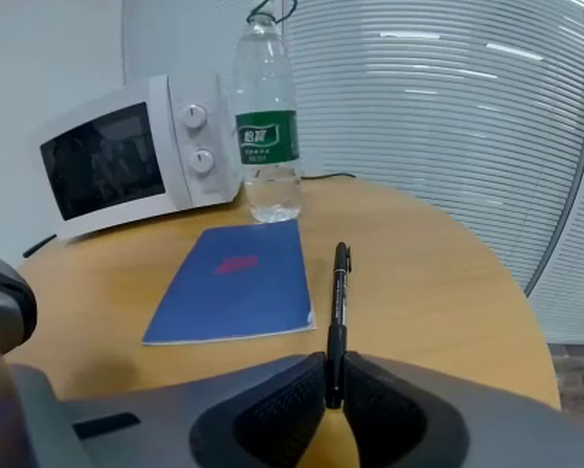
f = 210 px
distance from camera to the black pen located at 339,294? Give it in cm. Approximately 14.7 centimeters.
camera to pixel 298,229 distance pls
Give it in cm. I'd estimate 31.1 centimeters.
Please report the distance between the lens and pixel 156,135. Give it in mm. It's about 331 millimeters away.
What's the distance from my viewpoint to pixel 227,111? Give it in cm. Close to 36.4 centimeters.
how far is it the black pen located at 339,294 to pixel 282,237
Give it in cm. The distance is about 15.9 centimeters.
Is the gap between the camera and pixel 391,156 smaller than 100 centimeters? Yes.
